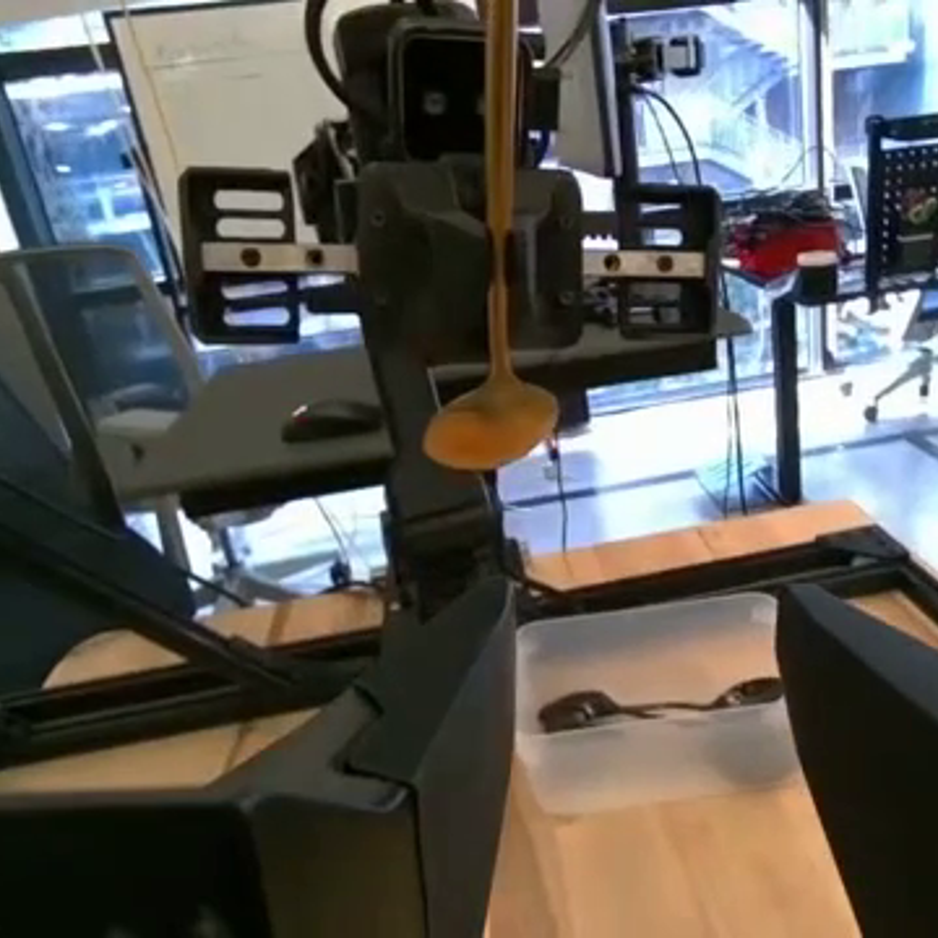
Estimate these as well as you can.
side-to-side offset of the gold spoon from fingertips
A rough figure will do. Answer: left 41 mm
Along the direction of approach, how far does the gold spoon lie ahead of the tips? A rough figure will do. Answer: 147 mm
